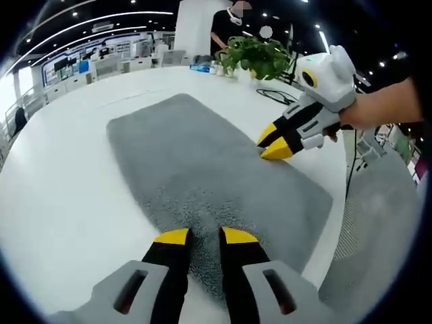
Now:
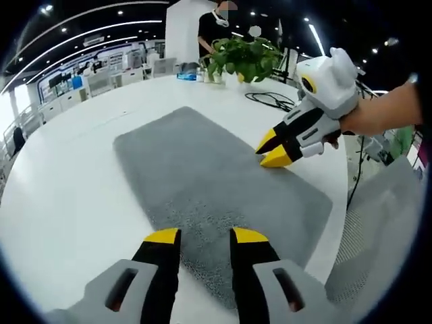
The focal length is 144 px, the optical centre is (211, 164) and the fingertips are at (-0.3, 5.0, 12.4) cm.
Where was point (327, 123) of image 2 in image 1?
[327, 116]
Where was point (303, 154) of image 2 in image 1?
[304, 146]
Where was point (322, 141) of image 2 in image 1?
[322, 133]
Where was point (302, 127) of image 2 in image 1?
[302, 120]
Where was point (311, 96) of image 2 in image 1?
[311, 90]
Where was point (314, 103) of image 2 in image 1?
[313, 98]
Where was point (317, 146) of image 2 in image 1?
[317, 138]
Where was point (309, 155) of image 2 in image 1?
[309, 147]
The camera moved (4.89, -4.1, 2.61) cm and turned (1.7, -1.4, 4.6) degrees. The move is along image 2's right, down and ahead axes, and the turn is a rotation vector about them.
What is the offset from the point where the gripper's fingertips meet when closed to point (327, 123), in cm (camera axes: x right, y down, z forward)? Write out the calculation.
Same point in image 1: (327, 116)
Lens distortion: too large to triangulate
Depth by eye: about 13.3 cm
Right of the camera: about 14.9 cm
Down from the camera: about -5.2 cm
From the fingertips = (right, down, depth) - fingertips = (14.9, -5.2, 13.3) - (-0.3, 5.0, 12.4) = (15.2, -10.2, 0.9) cm
Is that point where the fingertips would close? no
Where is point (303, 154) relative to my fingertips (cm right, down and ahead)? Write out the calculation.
Same point in image 1: (304, 146)
Lens distortion: too large to triangulate
Depth by eye: about 16.3 cm
Right of the camera: about 12.3 cm
Down from the camera: about -1.4 cm
From the fingertips = (right, down, depth) - fingertips = (12.3, -1.4, 16.3) - (-0.3, 5.0, 12.4) = (12.6, -6.4, 3.9) cm
Is that point where the fingertips would close? no
